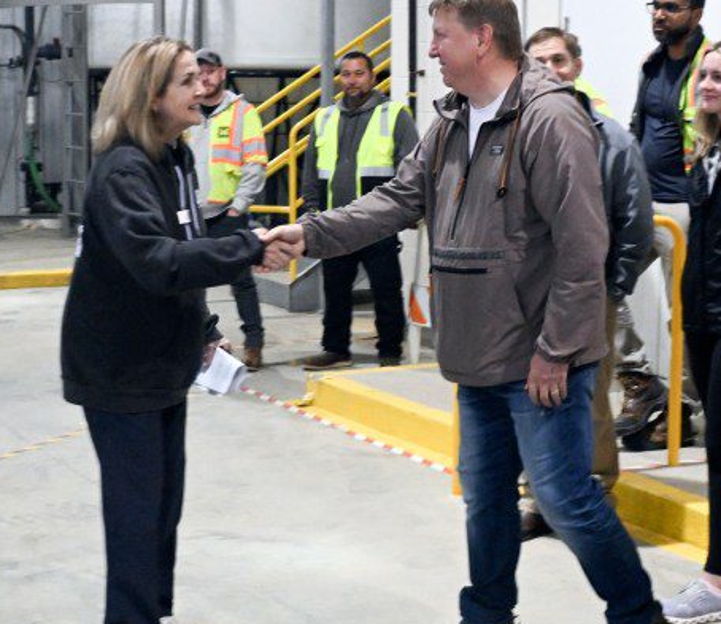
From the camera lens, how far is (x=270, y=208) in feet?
37.0

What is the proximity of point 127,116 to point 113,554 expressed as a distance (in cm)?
120

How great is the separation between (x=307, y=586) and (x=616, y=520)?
4.72ft

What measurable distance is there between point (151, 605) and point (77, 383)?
668 millimetres

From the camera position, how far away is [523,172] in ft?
13.1

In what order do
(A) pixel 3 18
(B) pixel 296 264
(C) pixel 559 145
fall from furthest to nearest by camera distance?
(A) pixel 3 18
(B) pixel 296 264
(C) pixel 559 145

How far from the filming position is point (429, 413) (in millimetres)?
7252

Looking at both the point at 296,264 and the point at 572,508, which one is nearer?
the point at 572,508

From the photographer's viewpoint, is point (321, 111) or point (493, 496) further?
point (321, 111)

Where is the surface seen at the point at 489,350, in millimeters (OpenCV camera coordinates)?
(345, 102, 4046)

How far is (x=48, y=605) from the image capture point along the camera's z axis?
5014 millimetres

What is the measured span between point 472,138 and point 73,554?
7.90 ft

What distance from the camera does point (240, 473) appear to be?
22.2 feet

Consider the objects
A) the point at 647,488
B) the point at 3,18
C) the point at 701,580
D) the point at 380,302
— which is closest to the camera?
the point at 701,580

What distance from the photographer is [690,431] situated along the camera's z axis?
6.67 meters

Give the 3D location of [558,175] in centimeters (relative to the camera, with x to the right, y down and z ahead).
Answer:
(51, -35, 393)

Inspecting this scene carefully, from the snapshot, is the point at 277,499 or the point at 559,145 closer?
the point at 559,145

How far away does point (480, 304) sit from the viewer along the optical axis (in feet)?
13.3

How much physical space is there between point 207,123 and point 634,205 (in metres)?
4.46

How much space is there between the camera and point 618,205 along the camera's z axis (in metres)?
4.98

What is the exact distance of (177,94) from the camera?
416 cm

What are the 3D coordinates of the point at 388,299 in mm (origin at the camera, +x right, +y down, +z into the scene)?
(168, -77, 9164)

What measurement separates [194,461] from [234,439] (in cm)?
47
